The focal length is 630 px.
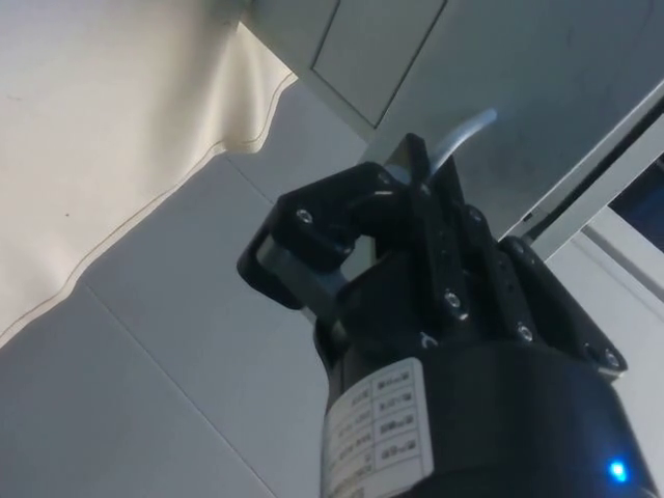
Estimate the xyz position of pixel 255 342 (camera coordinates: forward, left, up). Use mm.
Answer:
(1300, 161, -171)

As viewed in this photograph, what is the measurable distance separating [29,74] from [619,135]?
0.402 meters

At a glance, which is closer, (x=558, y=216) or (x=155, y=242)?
(x=558, y=216)

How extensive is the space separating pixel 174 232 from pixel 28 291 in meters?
0.729

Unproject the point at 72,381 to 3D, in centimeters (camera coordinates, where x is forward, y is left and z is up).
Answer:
(130.1, 53.5, -24.8)

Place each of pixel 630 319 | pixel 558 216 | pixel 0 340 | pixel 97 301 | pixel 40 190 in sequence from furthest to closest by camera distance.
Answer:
pixel 97 301 → pixel 630 319 → pixel 0 340 → pixel 40 190 → pixel 558 216

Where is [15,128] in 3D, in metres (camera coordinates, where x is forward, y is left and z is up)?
(0.476, 0.238, 0.099)

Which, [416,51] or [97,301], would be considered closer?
[416,51]

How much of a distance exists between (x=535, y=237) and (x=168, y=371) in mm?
989

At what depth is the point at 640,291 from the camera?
125.9 centimetres

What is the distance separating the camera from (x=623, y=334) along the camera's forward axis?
1.226 metres

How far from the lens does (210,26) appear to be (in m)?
0.539

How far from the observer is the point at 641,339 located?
122.4cm

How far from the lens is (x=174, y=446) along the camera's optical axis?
1252 mm

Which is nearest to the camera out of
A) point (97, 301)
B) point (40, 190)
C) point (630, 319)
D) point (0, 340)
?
point (40, 190)

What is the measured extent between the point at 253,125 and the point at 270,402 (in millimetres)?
719

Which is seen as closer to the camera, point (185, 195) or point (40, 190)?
point (40, 190)

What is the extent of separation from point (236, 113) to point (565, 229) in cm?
37.3

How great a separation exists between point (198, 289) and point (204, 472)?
1.200 ft

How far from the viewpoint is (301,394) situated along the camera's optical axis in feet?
4.158

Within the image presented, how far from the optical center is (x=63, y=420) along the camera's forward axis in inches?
50.40

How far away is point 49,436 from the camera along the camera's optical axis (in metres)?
1.274

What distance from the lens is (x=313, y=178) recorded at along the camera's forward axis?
1.384 m
